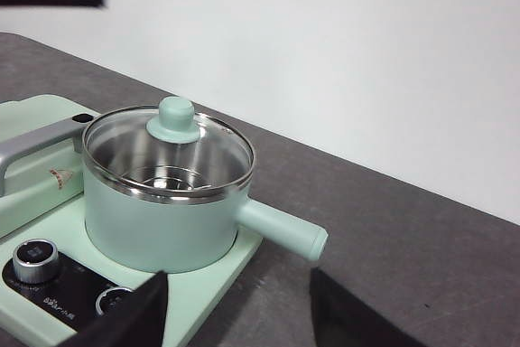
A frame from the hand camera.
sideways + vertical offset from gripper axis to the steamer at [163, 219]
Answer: Left 6.1 cm; down 7.2 cm
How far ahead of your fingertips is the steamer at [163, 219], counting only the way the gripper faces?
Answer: 19.2 cm
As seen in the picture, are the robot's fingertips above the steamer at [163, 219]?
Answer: No
